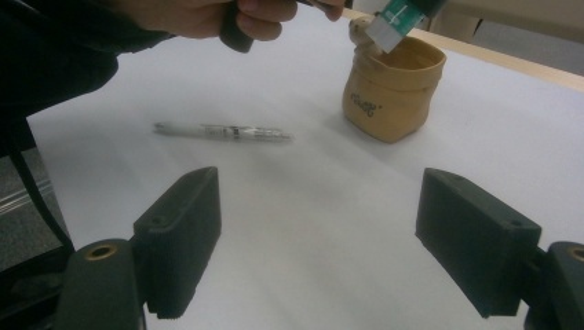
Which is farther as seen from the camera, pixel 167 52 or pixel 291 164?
pixel 167 52

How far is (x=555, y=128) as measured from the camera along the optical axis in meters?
0.300

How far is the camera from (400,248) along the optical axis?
0.689ft

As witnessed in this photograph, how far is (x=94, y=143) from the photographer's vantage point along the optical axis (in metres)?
0.302

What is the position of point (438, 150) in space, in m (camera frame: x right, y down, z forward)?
(0.139, -0.014, 0.281)

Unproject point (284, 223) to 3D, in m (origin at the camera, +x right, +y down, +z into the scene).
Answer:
(-0.005, 0.044, 0.228)

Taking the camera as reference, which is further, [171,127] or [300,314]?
[171,127]

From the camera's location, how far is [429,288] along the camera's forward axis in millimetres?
189

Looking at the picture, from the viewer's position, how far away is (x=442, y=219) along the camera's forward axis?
0.088 metres

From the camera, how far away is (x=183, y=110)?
1.119ft

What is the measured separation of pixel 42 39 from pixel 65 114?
0.158m

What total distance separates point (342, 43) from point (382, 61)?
0.214m

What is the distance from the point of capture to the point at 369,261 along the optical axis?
8.01 inches

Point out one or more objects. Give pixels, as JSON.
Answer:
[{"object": "slim clear plastic pen", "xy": [225, 131]}]

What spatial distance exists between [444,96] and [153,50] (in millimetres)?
420

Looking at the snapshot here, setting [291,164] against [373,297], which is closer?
[373,297]

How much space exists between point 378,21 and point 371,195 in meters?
0.131

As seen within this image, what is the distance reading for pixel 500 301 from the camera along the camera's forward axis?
0.071 meters
